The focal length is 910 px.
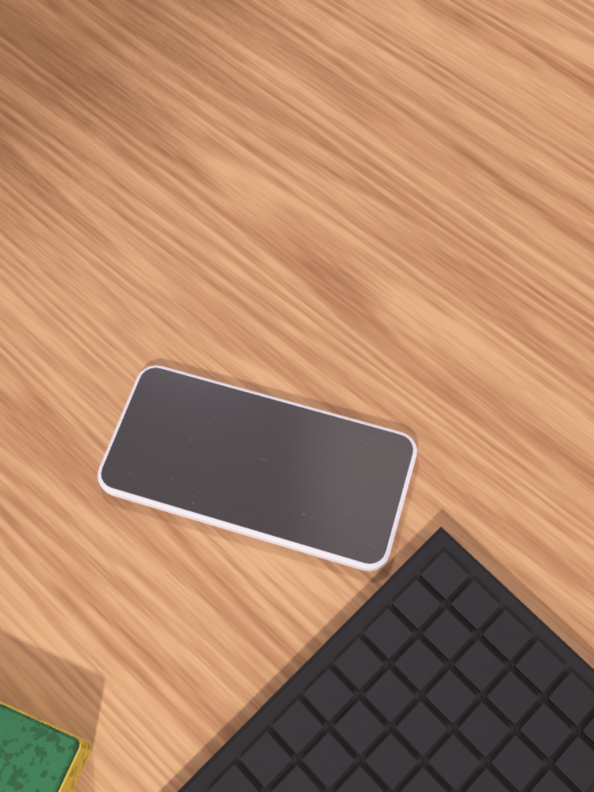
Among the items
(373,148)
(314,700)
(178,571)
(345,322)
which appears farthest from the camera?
(373,148)

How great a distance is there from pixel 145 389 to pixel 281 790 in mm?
205

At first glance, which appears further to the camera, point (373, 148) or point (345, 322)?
point (373, 148)

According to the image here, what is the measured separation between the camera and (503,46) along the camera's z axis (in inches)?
22.69

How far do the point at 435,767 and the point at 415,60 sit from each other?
0.412 m

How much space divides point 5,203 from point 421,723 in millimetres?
367

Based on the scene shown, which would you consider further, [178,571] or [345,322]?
[345,322]

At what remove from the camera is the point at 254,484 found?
1.484 ft

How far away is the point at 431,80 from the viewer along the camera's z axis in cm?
56.6

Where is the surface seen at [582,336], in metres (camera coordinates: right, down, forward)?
(0.154, -0.032, 0.492)

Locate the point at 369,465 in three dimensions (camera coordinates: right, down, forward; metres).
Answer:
(0.036, 0.035, 0.455)

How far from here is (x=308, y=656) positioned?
0.426m

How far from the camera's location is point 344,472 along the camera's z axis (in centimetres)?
45.4

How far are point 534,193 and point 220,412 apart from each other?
22.6 cm

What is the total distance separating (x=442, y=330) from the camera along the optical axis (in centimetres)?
49.5

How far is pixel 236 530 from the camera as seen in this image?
446 mm

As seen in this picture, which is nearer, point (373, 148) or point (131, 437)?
point (131, 437)

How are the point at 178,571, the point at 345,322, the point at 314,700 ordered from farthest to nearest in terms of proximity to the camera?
1. the point at 345,322
2. the point at 178,571
3. the point at 314,700

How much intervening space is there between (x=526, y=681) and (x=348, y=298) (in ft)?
0.717

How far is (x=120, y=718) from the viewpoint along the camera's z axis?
0.417 m

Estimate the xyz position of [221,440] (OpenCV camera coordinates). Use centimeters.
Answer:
(-3.8, 2.3, 46.2)

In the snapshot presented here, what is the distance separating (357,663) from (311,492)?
0.086 m

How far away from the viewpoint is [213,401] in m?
0.471
